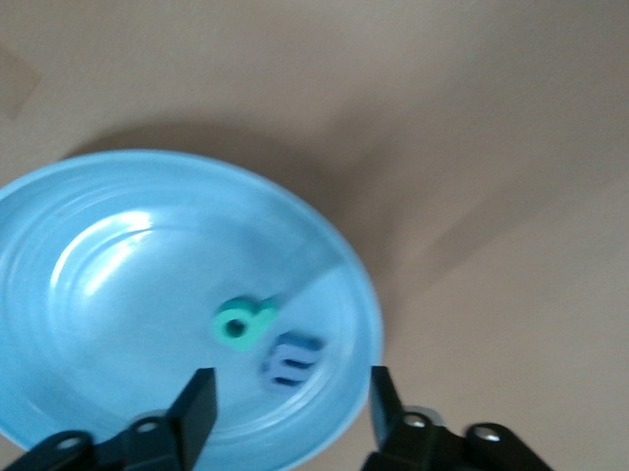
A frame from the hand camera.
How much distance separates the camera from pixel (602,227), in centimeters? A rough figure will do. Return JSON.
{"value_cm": 20}
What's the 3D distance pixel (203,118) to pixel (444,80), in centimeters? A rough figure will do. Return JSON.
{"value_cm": 10}
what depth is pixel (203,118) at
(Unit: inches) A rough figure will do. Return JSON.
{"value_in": 6}
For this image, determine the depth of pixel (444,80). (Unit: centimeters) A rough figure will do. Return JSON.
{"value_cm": 16}
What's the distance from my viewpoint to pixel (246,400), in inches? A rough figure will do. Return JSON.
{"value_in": 8}
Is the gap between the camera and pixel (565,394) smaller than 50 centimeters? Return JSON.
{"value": true}
